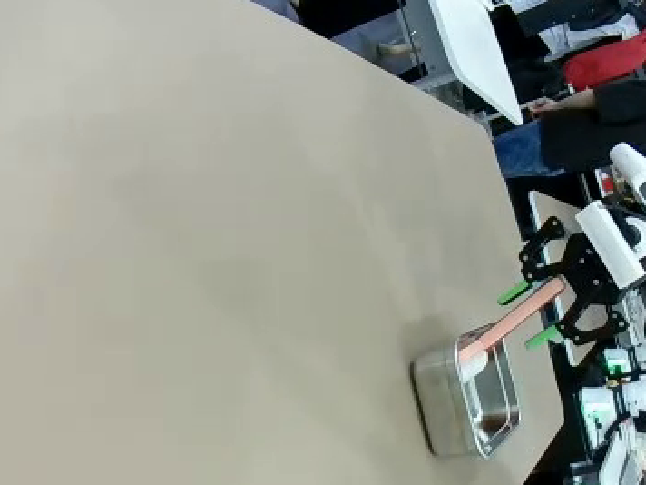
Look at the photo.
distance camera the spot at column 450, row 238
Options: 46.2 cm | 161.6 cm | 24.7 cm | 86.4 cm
86.4 cm
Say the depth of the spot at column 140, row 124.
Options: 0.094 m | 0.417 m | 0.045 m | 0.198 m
0.417 m
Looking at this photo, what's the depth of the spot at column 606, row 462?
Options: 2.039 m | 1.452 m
2.039 m
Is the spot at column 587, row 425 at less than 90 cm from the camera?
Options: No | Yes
No
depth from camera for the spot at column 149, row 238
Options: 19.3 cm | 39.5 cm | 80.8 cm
39.5 cm
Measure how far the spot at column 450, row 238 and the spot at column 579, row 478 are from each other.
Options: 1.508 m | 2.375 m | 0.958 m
1.508 m
